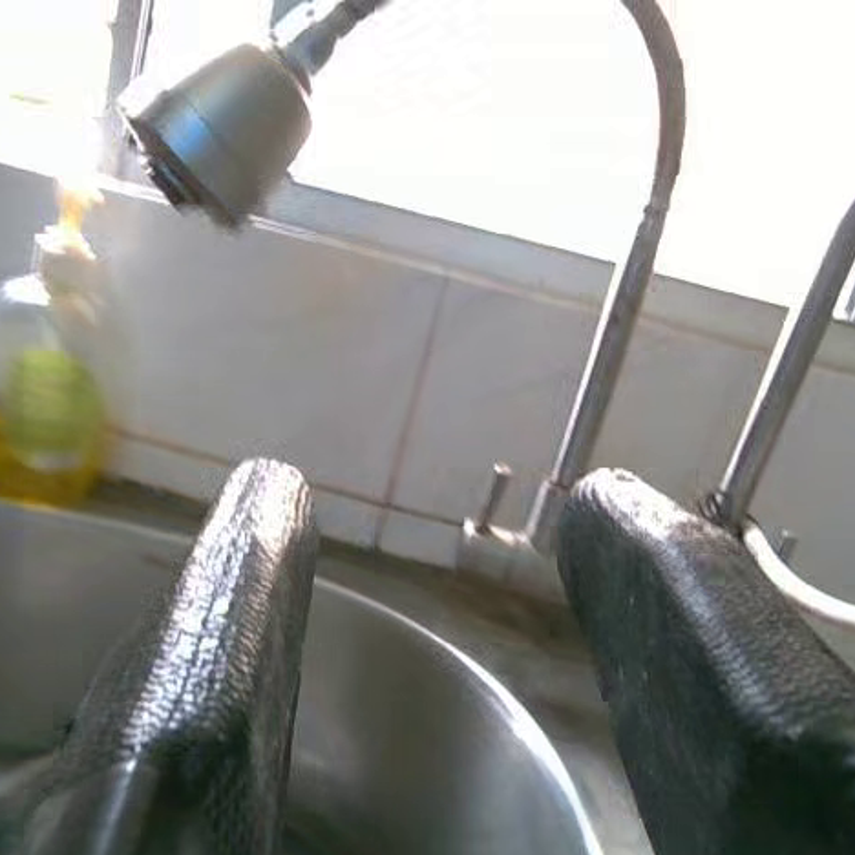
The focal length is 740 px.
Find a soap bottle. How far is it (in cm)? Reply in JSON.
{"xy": [39, 419], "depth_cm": 43.0}
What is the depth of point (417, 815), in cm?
40.2
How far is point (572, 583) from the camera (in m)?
0.10
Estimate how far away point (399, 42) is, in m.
0.52
